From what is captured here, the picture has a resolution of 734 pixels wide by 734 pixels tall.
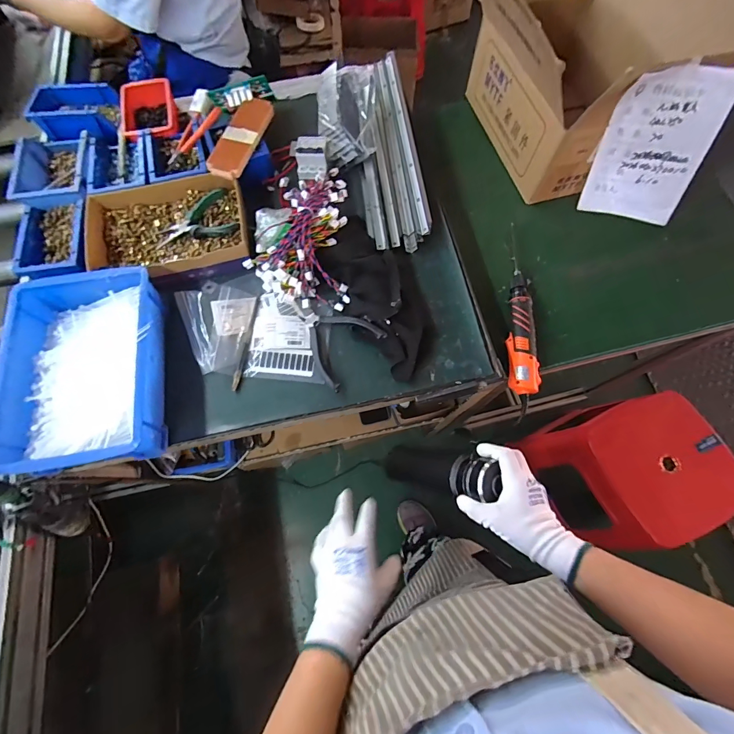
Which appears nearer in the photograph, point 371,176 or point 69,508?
point 69,508

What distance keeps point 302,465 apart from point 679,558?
130.5cm

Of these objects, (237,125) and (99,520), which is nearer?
(237,125)

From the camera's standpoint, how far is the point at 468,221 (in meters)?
0.787

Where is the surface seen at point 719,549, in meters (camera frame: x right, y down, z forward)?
(1.156, 0.599, 1.198)

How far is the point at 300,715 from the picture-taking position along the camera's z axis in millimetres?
324

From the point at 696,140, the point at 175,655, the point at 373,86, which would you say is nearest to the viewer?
the point at 696,140

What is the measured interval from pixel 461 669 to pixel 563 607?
94 millimetres

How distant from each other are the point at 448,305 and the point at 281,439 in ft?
1.856

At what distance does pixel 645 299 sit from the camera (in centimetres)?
81.8

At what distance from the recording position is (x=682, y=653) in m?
0.331

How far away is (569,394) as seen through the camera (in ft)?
4.560

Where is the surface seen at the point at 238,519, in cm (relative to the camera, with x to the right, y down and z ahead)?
(-45.5, 53.9, 129.2)

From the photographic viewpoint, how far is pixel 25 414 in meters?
0.541

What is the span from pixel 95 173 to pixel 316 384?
605mm

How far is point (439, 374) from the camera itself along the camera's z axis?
1.972 ft

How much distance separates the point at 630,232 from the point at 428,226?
1.543 feet

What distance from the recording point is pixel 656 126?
0.565 meters

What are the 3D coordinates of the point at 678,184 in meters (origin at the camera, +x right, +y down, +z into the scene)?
(0.495, -0.290, 0.580)

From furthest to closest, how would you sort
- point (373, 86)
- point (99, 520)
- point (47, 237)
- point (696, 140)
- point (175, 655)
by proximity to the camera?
point (175, 655) > point (99, 520) > point (373, 86) > point (47, 237) > point (696, 140)

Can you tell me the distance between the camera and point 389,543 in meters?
1.324

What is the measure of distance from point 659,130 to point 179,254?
81.1 centimetres

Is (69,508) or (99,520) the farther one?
(99,520)
